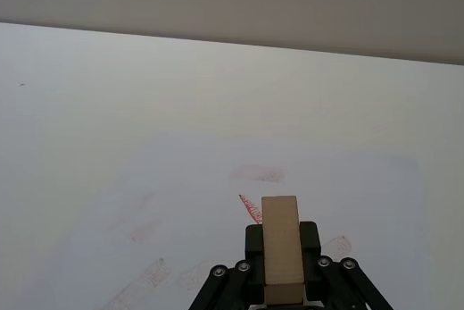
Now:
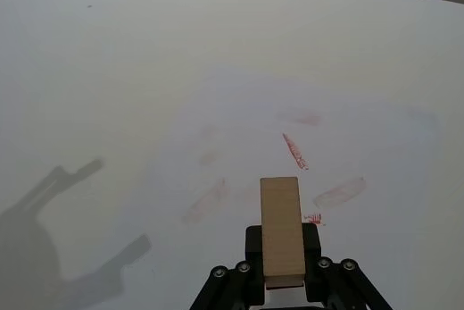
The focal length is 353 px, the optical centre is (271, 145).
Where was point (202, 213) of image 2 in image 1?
[132, 301]
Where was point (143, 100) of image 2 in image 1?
[71, 168]
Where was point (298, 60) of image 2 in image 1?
[256, 116]
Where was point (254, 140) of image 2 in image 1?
[206, 202]
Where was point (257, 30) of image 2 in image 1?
[210, 93]
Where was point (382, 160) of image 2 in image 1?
[365, 212]
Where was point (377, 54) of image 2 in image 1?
[341, 105]
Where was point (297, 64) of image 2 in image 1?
[255, 120]
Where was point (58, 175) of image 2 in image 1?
out of view
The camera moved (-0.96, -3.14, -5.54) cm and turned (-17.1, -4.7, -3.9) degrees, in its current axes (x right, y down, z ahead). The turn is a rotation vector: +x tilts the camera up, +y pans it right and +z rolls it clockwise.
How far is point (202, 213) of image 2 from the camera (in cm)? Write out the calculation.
Same point in image 1: (132, 301)
Lens distortion: small
With the camera's turn undone = (132, 301) rotated by (17.1, 4.7, 3.9) degrees = (168, 177)
Disparity in y = 177 - 213 = -36 px
Pixels from centre = 177 - 145 = 32 px
Depth = (focal length × move down - pixels from centre × move ahead) / disparity = (353 × (-3.14) - 32 × (-5.54)) / (-36) = (-1108.42 - (-177.28)) / (-36) = -931.14 / (-36) = 25.9 cm
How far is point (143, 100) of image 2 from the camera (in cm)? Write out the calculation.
Same point in image 1: (71, 168)
Lens distortion: small
With the camera's turn undone = (71, 168) rotated by (17.1, 4.7, 3.9) degrees = (105, 50)
Disparity in y = 50 - 100 = -50 px
Pixels from centre = 50 - 145 = -95 px
Depth = (focal length × move down - pixels from centre × move ahead) / disparity = (353 × (-3.14) - (-95) × (-5.54)) / (-50) = (-1108.42 - 526.3) / (-50) = -1634.72 / (-50) = 32.7 cm
